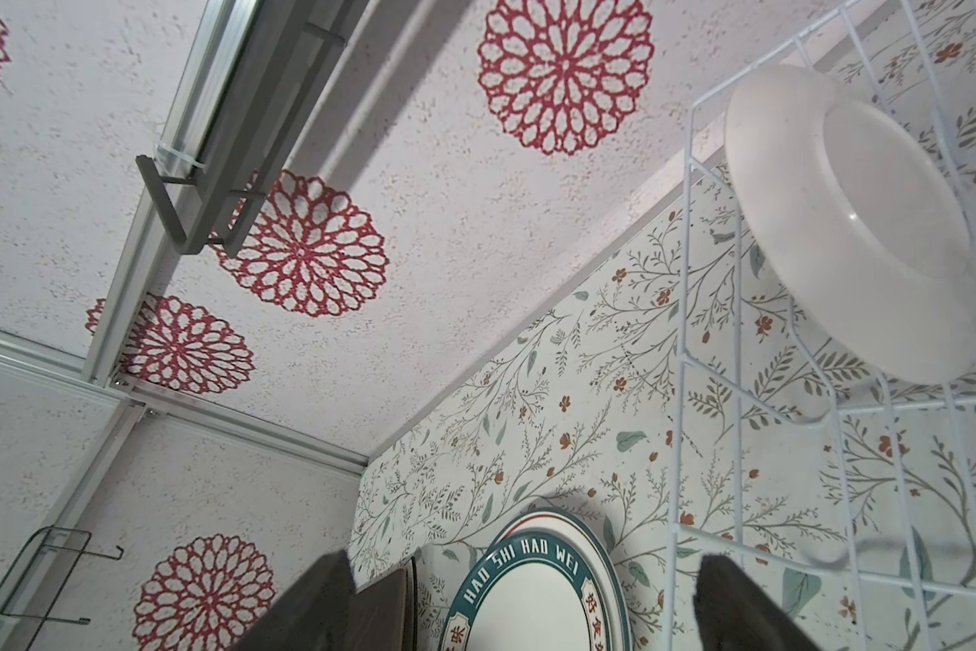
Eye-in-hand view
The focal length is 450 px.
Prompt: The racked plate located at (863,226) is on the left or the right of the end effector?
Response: right

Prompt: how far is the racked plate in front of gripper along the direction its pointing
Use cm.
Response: ~13.0 centimeters

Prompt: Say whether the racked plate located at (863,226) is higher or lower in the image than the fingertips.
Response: higher

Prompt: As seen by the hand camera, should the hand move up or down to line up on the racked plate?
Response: up

